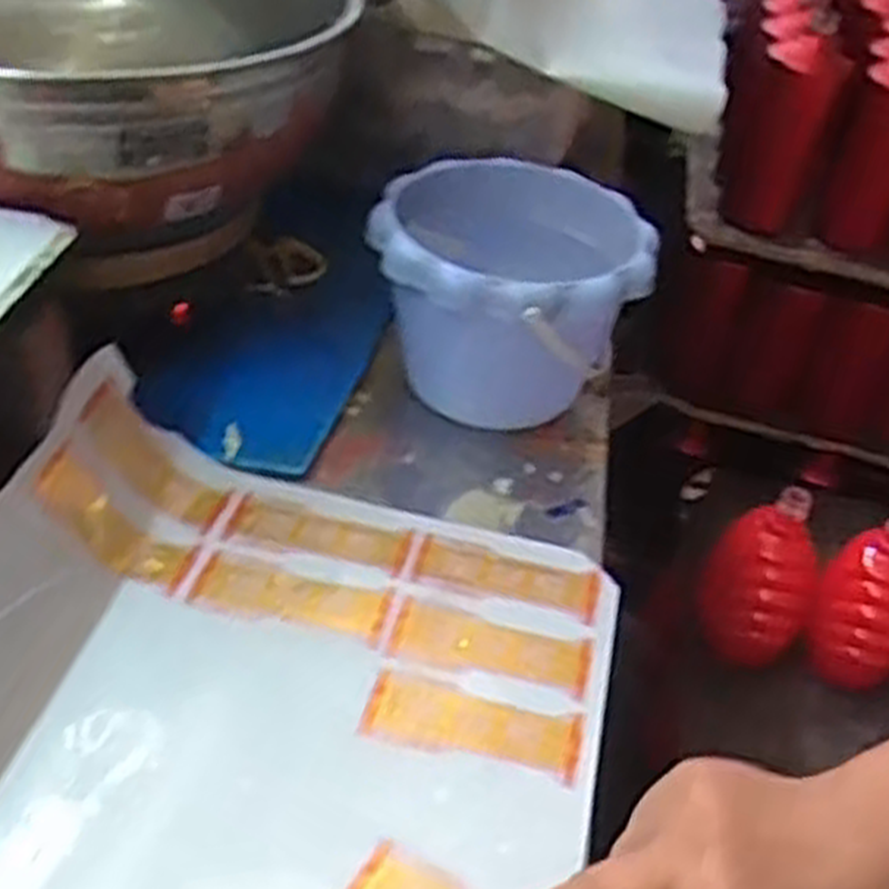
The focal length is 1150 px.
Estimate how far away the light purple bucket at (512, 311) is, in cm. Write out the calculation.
Edges: (365, 240), (658, 240)
Actual span ≈ 16.6 cm
Span in pixels = 658 − 365 = 293 px
Depth = focal length × actual span / span in pixels = 1150 × 16.6 / 293 = 65.2 cm
